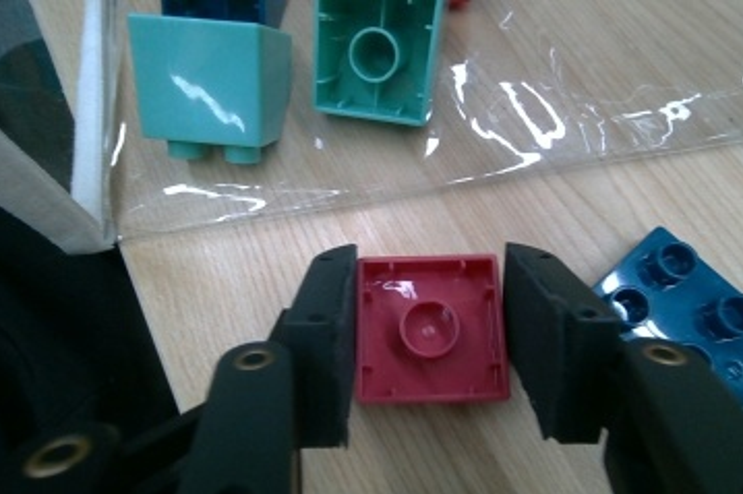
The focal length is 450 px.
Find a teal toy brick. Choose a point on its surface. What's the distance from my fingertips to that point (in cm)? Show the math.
Where the fingertips would meet: pixel (428, 274), depth ~ 11.2 cm
Teal toy brick: pixel (212, 65), depth ~ 10.7 cm
Ahead = object depth - fingertip depth = 10.7 - 11.2 = -0.5 cm
Right of the fingertips ~ -5.2 cm
Down from the fingertips ~ -5.1 cm
Straight-line distance = sqrt(ahead**2 + right**2 + down**2) = sqrt((-0.5)**2 + (-5.2)**2 + (-5.1)**2) = 7.3 cm
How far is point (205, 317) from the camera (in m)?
0.113
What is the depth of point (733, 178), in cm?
12.0
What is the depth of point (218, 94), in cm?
11.0
